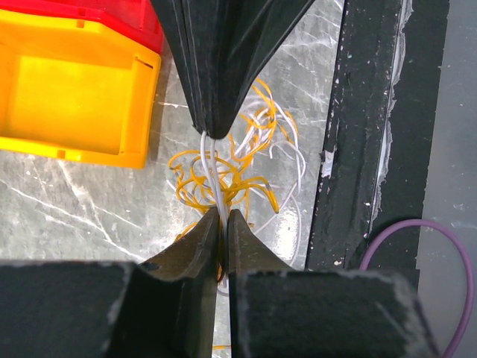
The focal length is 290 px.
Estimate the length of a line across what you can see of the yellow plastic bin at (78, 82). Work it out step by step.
True size ≈ 12.0 cm
Opposite edges: (65, 159), (82, 20)
Size in pixels = √((82 − 65)² + (159 − 20)²) = 140 px
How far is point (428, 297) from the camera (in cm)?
32.1
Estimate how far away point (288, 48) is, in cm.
32.9
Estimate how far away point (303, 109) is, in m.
0.328
